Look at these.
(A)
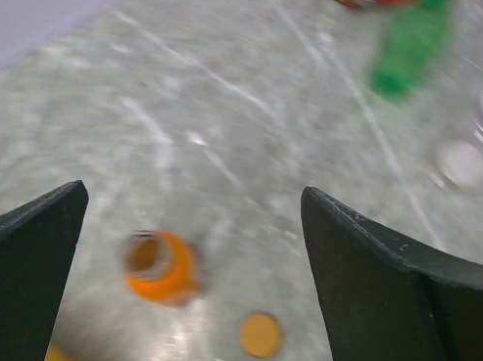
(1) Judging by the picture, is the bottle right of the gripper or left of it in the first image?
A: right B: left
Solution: B: left
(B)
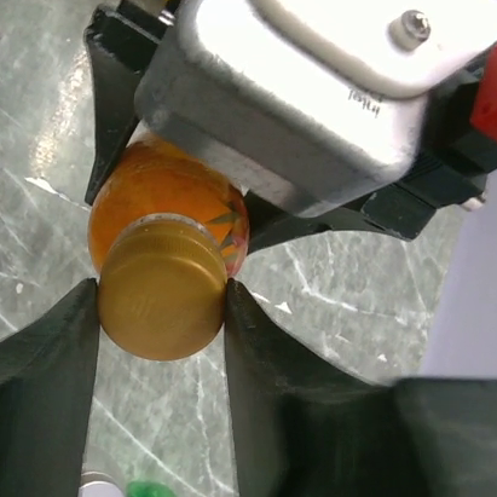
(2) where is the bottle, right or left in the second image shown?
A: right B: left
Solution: B: left
